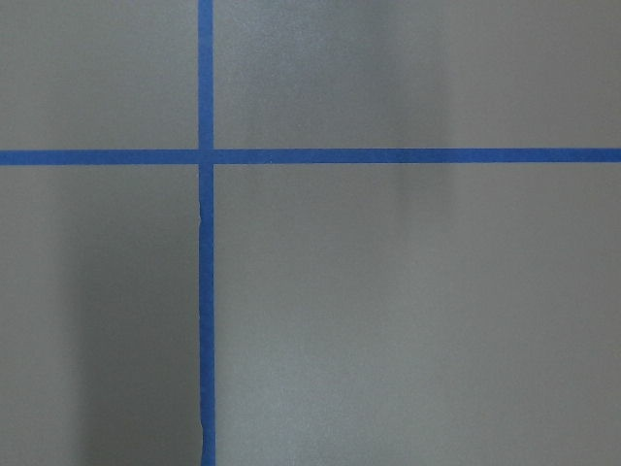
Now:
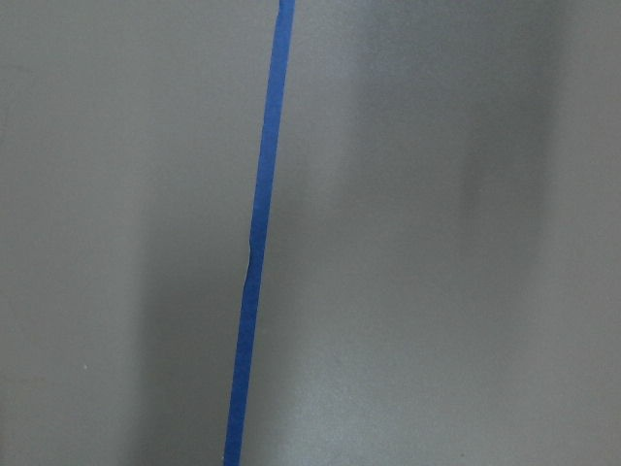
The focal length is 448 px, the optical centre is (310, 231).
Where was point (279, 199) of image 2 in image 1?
[223, 379]
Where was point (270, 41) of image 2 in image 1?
[196, 246]
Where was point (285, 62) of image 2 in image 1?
[213, 262]
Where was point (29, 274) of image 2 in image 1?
out of view
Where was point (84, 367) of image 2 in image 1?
out of view
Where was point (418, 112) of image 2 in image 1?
[330, 291]
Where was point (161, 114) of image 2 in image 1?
[106, 319]
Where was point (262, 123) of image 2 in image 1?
[199, 316]
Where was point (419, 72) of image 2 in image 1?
[326, 258]
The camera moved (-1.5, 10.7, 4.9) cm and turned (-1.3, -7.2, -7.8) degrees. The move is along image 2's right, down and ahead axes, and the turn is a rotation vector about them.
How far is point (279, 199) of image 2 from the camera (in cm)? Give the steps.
Match in image 1: (223, 379)
Lens distortion: small
Corrected for the turn = (223, 379) rotated by (1.3, 7.2, 7.8) degrees = (263, 356)
Disparity in y = 356 - 199 = 157 px
Pixels from centre = 356 - 231 = 125 px
Depth = (focal length * move down - pixels from centre * move ahead) / disparity = (448 * 10.7 - 125 * 4.9) / 157 = (4793.6 - 612.5) / 157 = 4181.1 / 157 = 26.6 cm
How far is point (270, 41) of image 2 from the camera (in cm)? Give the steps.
Match in image 1: (196, 246)
Lens distortion: small
Corrected for the turn = (196, 246) rotated by (1.3, 7.2, 7.8) degrees = (254, 224)
Disparity in y = 224 - 41 = 183 px
Pixels from centre = 224 - 231 = -7 px
Depth = (focal length * move down - pixels from centre * move ahead) / disparity = (448 * 10.7 - (-7) * 4.9) / 183 = (4793.6 - (-34.3)) / 183 = 4827.9 / 183 = 26.4 cm
